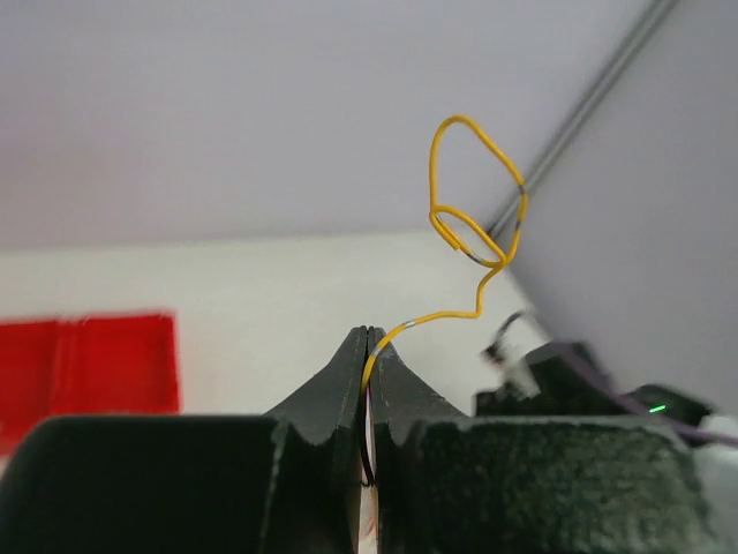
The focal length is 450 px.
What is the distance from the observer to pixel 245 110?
2.035 ft

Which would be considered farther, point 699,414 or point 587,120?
point 587,120

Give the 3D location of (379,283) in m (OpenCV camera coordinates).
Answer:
(0.015, -0.002, 0.868)

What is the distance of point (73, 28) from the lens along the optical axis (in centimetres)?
47.2

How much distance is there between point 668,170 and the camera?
755 mm

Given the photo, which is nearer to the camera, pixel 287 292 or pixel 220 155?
pixel 220 155

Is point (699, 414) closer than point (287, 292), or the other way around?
point (699, 414)

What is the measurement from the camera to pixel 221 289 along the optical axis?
29.25 inches

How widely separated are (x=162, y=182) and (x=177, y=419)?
71.3cm

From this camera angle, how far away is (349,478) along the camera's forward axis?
2.40 inches

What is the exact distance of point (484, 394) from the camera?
0.561 meters

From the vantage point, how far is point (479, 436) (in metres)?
0.032

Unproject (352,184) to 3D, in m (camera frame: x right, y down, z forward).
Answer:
(-0.036, -0.180, 0.814)

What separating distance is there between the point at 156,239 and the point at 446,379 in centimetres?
54.0

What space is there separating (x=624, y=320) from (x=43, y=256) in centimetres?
99.3

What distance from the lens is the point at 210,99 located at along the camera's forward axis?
0.590 m

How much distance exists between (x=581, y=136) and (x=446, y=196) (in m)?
0.285
